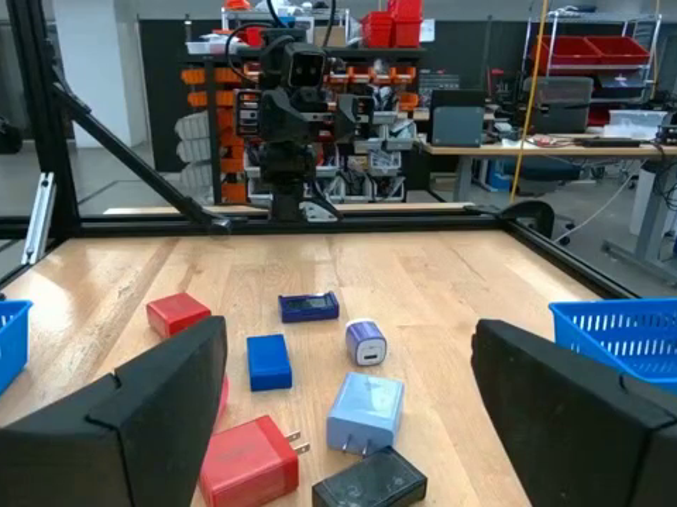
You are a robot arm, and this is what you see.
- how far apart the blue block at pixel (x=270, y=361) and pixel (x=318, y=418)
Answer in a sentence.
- Taking depth into account, the blue block at pixel (x=270, y=361) and pixel (x=318, y=418) are 0.067 metres apart.
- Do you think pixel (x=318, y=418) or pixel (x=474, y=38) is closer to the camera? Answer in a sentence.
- When pixel (x=318, y=418) and pixel (x=474, y=38) are compared by distance to the camera, the closer is pixel (x=318, y=418).
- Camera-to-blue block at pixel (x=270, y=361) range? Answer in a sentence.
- The blue block at pixel (x=270, y=361) appears at a camera distance of 0.381 metres.
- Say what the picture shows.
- A gripper's two dark fingers frame a tabletop scattered with small colourful blocks and plugs, with another robot arm and a cluttered workshop behind.
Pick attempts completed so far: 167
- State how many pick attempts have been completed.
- 167 pick attempts
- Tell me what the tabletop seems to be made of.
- It seems to be made of light-coloured wood.
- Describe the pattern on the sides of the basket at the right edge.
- Rows of small slots
